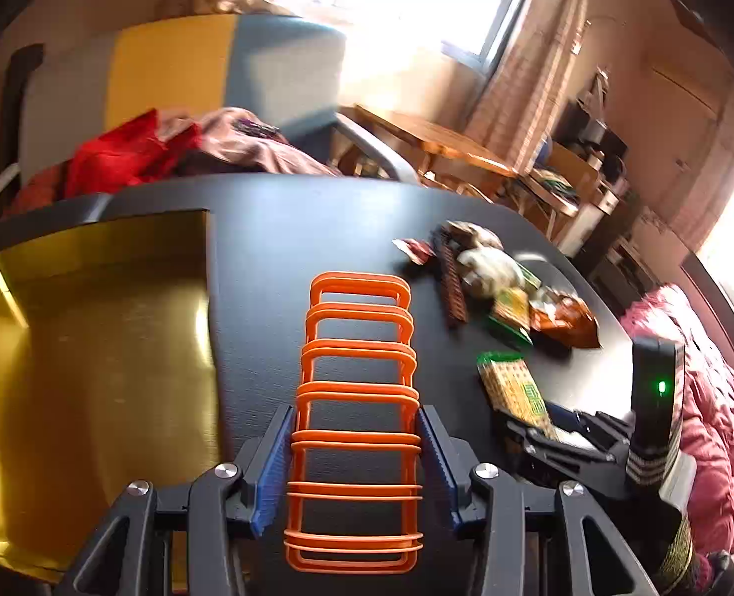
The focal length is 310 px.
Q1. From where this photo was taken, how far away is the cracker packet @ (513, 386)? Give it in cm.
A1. 23.7 cm

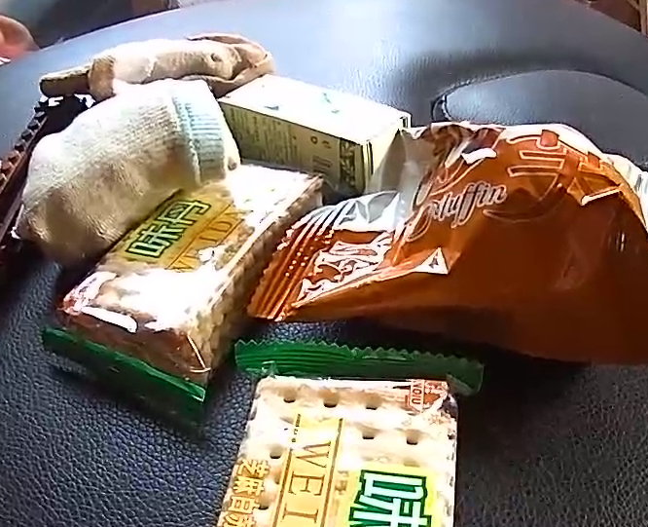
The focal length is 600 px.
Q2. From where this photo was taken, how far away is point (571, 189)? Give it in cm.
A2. 13.8 cm

